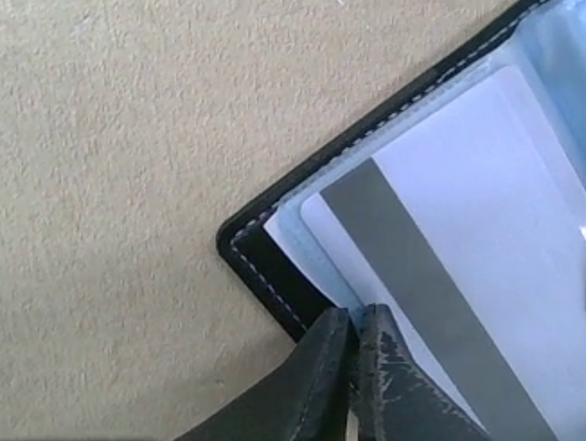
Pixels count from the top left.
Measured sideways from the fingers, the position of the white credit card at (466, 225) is 0.9 inches right.
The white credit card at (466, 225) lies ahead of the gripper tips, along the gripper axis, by 0.6 inches.
